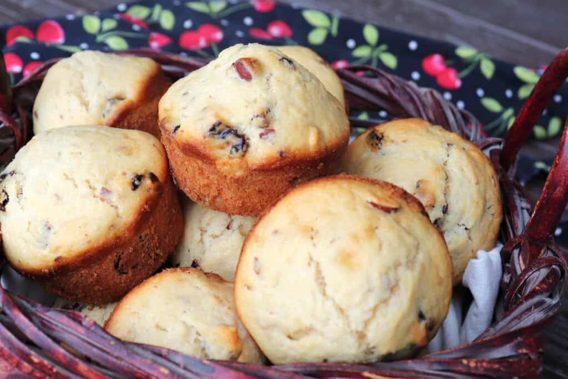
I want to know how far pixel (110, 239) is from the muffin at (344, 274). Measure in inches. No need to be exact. 4 inches
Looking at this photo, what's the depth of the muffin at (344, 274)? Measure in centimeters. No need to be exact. 29 centimeters
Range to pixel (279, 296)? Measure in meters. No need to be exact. 0.30 meters
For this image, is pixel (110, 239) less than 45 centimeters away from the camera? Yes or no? Yes
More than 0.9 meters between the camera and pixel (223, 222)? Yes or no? No
